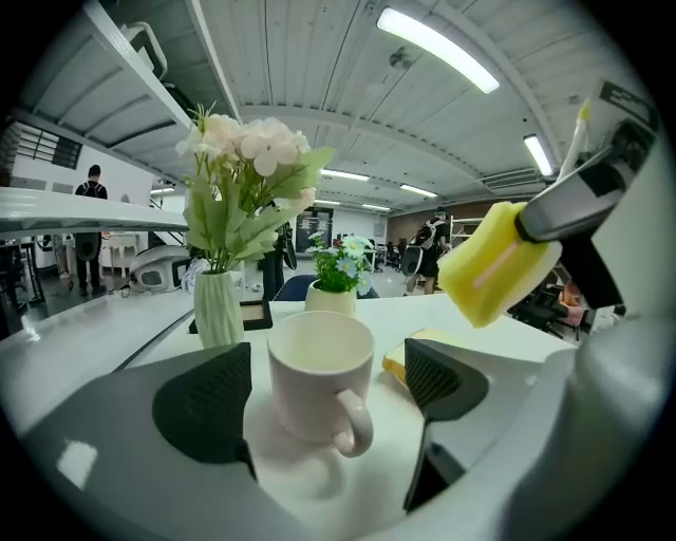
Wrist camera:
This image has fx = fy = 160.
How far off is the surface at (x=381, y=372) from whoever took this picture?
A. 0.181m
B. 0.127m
A

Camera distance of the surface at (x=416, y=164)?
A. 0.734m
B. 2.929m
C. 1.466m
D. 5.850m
B

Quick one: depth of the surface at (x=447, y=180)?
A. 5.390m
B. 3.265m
B

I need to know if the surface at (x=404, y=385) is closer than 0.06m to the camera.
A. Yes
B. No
B

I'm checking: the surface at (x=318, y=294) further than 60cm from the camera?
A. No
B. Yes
A

